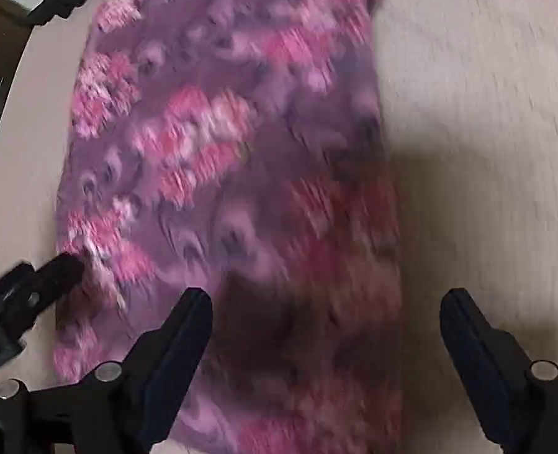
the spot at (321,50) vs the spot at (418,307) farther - The spot at (321,50)
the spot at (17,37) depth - 88.3 centimeters
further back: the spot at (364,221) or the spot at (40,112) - The spot at (40,112)
